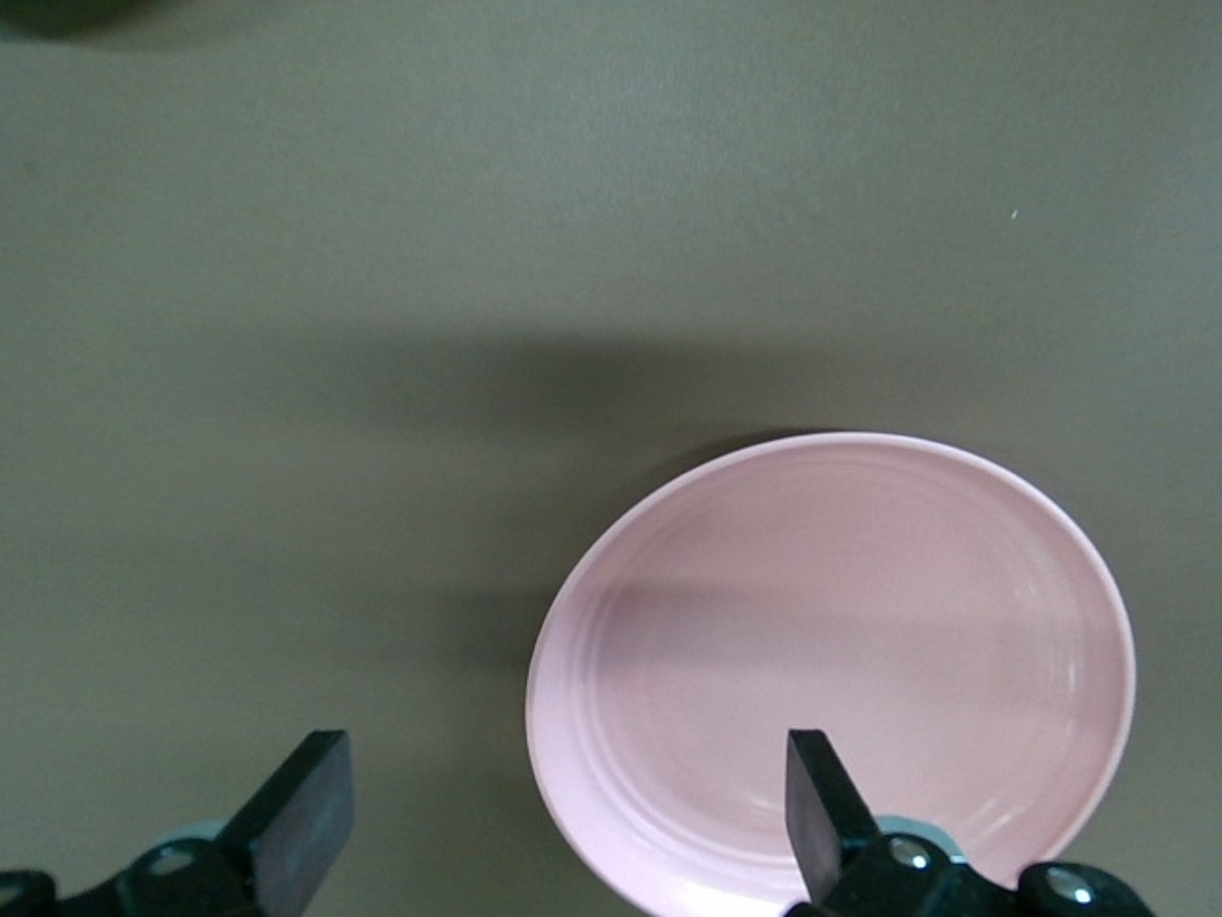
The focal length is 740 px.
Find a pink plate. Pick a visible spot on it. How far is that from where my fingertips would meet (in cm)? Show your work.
Where the fingertips would meet: pixel (570, 746), depth: about 16.4 cm
Pink plate: pixel (881, 591), depth: about 25.3 cm
Ahead = object depth - fingertip depth = 25.3 - 16.4 = 8.9 cm
Right of the fingertips: about 10.1 cm
Down from the fingertips: about -2.0 cm
Total distance = sqrt(ahead^2 + right^2 + down^2) = sqrt(8.9^2 + 10.1^2 + (-2.0)^2) = 13.6 cm
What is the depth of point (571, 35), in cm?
20.8
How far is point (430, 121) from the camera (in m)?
0.215
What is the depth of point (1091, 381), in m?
0.234
